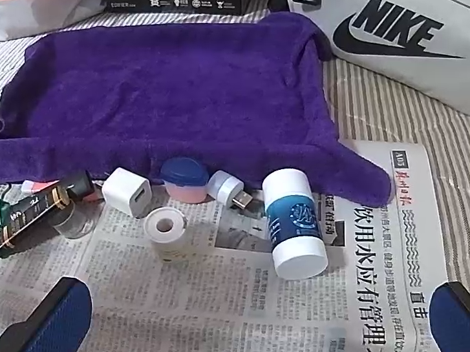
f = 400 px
Input: Which should a helper touch first if told to work through the objects from left to right in this photo, the white charger cube seen at (x=125, y=190) or the small white bottle seen at (x=298, y=248)?
Output: The white charger cube
Input: If the camera turned toward the white charger cube seen at (x=125, y=190) and badly overshot, from which edge of the view would the white charger cube seen at (x=125, y=190) leave, left or right?
Output: Right
